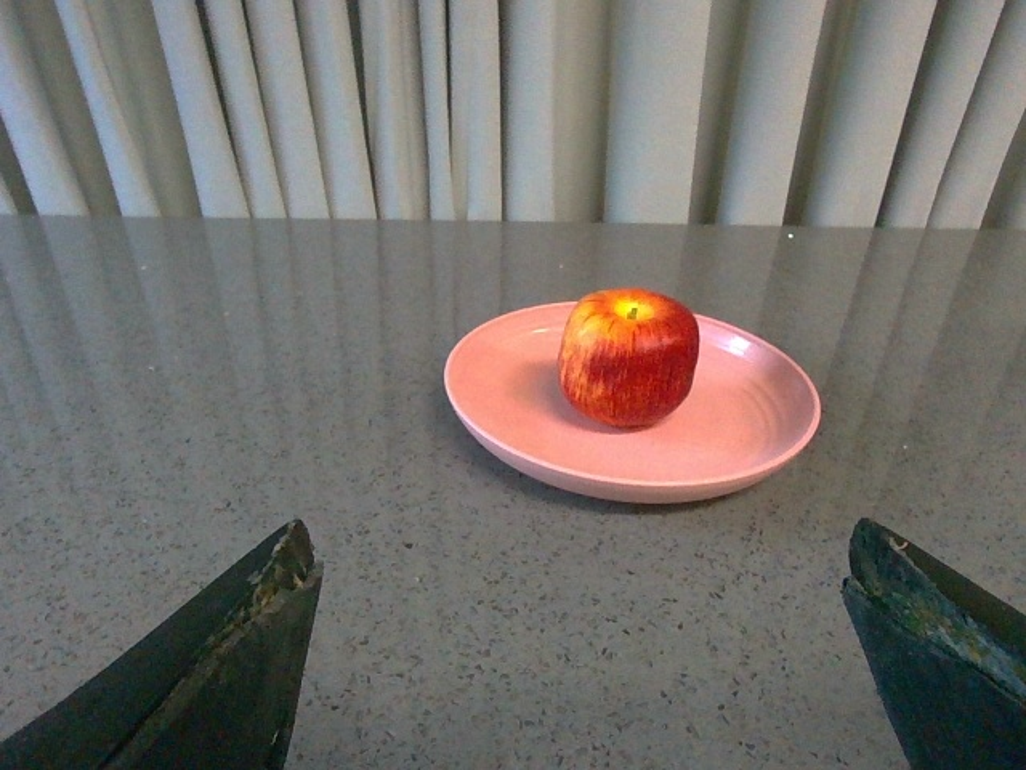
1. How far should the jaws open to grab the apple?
Probably around 6.6 centimeters.
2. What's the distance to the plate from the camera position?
The camera is 33.0 centimeters from the plate.
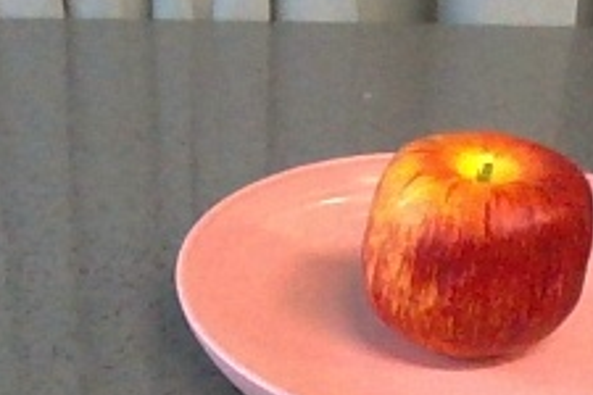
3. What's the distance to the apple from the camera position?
The camera is 29.9 centimeters from the apple.
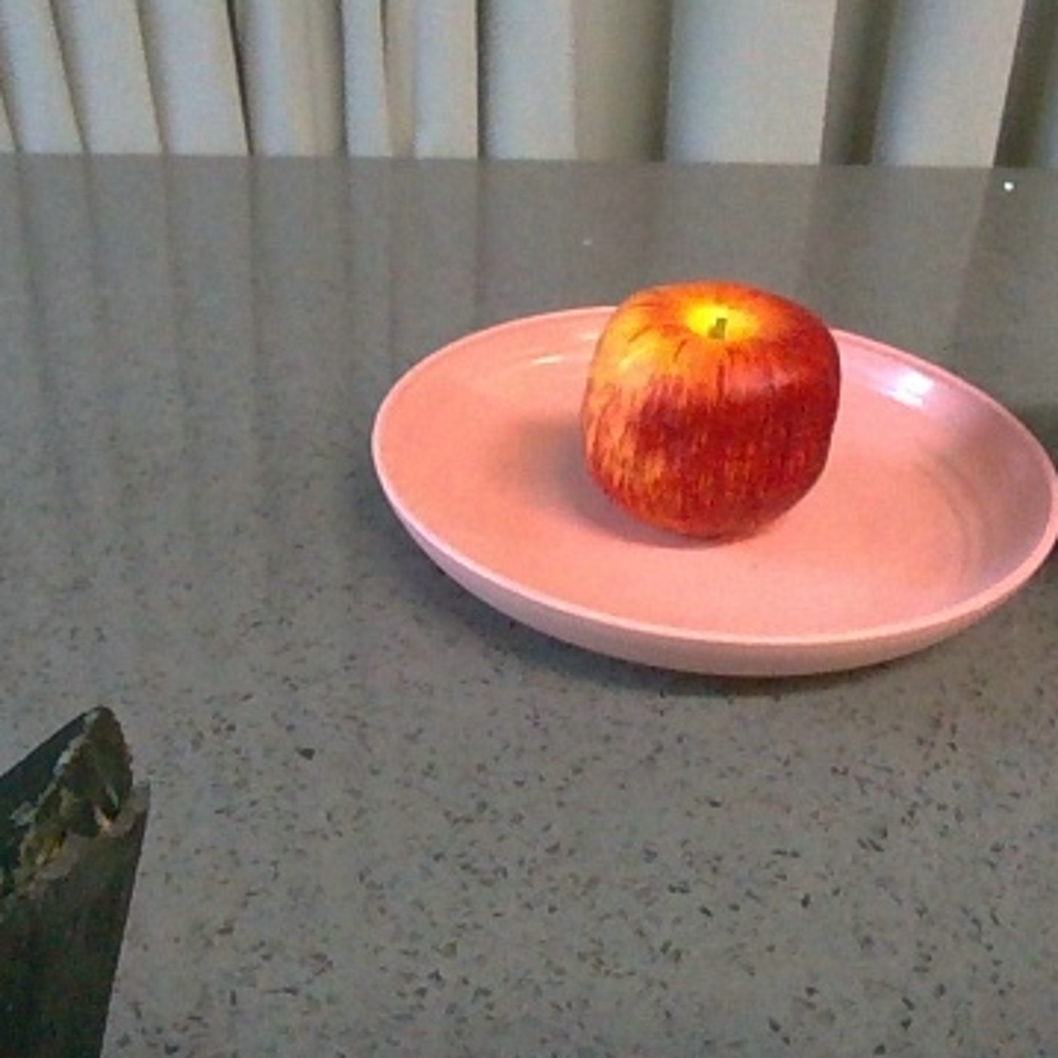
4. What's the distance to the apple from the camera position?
The camera is 29.9 centimeters from the apple.
